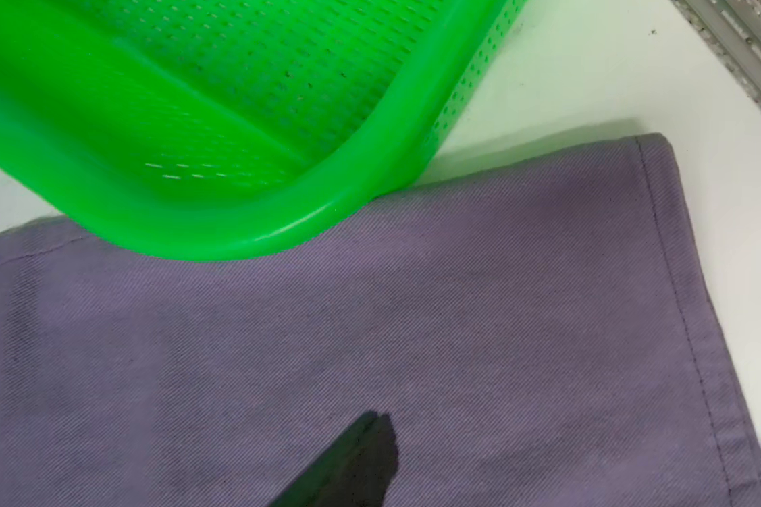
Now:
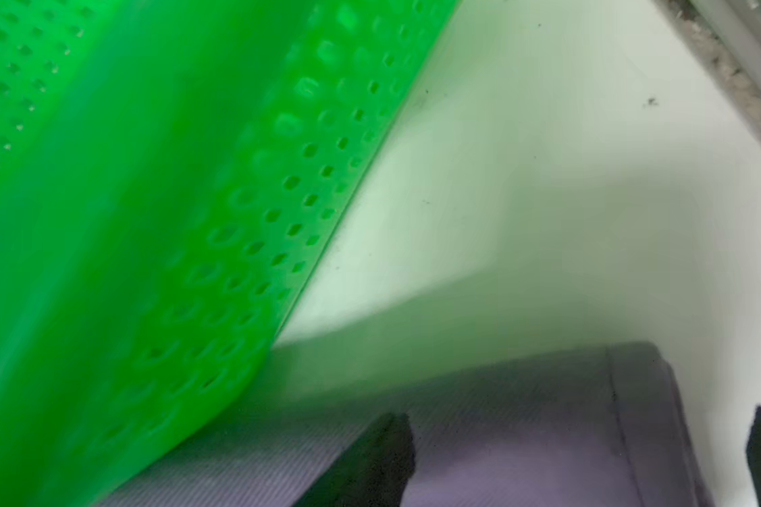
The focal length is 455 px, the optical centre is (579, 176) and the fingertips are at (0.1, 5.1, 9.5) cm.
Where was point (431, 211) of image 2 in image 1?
[524, 89]
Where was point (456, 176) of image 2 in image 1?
[539, 71]
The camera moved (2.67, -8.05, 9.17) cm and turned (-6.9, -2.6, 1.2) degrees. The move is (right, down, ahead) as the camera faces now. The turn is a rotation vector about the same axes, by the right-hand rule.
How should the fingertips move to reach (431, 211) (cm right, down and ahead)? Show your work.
Same point in image 1: (524, 89)
Lens distortion: small
With the camera's turn undone = (524, 89) rotated by (6.9, 2.6, -1.2) degrees = (541, 32)
Shift in y = 32 - 211 = -179 px
Pixels from centre = 32 - 176 = -144 px
Depth = (focal length · move down - pixels from centre · move ahead) / shift = (455 · (-8.05) - (-144) · 9.17) / (-179) = (-3662.75 - (-1320.48)) / (-179) = -2342.27 / (-179) = 13.1 cm
Right of the camera = (x - centre x) · depth / focal length = (431 - 579) · 13.1 / 455 = -4.3 cm
Down from the camera = (y - centre y) · depth / focal length = (211 - 176) · 13.1 / 455 = 1.0 cm
Offset = (right, down, depth) - fingertips = (-4.3, 1.0, 13.1) - (0.1, 5.1, 9.5) = (-4.4, -4.1, 3.6) cm
If I closed now, would that point be between the fingertips? no
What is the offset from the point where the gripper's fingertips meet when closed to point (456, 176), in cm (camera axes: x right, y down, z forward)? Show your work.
Same point in image 1: (539, 71)
Lens distortion: small
With the camera's turn undone = (539, 71) rotated by (6.9, 2.6, -1.2) degrees = (556, 12)
Shift in y = 12 - 176 = -164 px
Pixels from centre = 12 - 176 = -164 px
Depth = (focal length · move down - pixels from centre · move ahead) / shift = (455 · (-8.05) - (-164) · 9.17) / (-164) = (-3662.75 - (-1503.88)) / (-164) = -2158.87 / (-164) = 13.2 cm
Right of the camera = (x - centre x) · depth / focal length = (456 - 579) · 13.2 / 455 = -3.6 cm
Down from the camera = (y - centre y) · depth / focal length = (176 - 176) · 13.2 / 455 = 0.0 cm
Offset = (right, down, depth) - fingertips = (-3.6, 0.0, 13.2) - (0.1, 5.1, 9.5) = (-3.7, -5.1, 3.7) cm
If I closed now, would that point be between the fingertips? no
